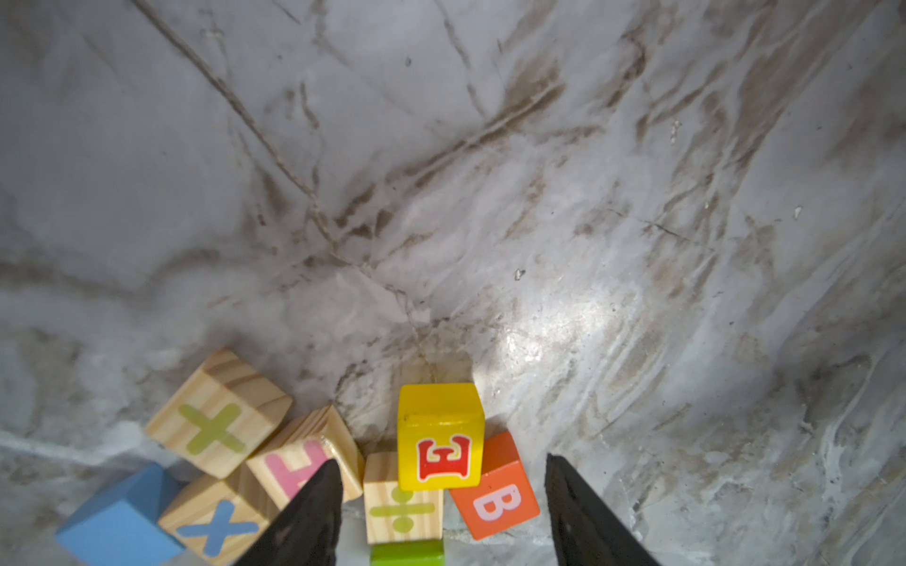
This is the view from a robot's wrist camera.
distance left right from fingers to the blue cube at [118, 519]?
Left: 111 mm.
